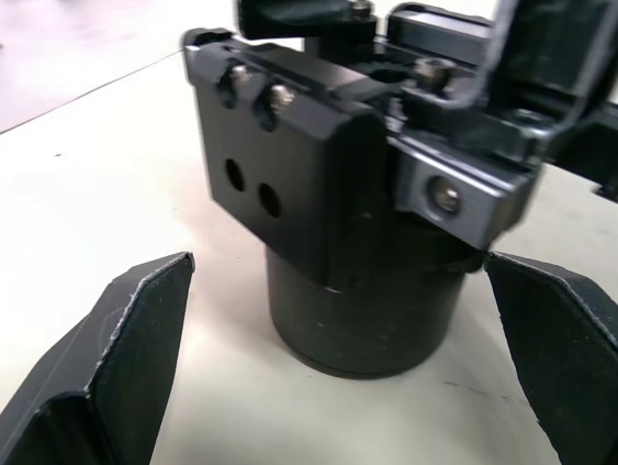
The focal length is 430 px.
Give the depth of pixel x=281, y=311 relative to the camera. Tell me briefly.
Answer:
Somewhere near 4.0 inches.
Camera-wise, pixel x=56, y=133 or pixel x=424, y=203, which is closer? Tell me briefly.
Answer:
Pixel x=424, y=203.
Give the 3D distance separating pixel x=217, y=354 and pixel x=281, y=311. Tell me briefly.
Answer:
roughly 0.7 inches
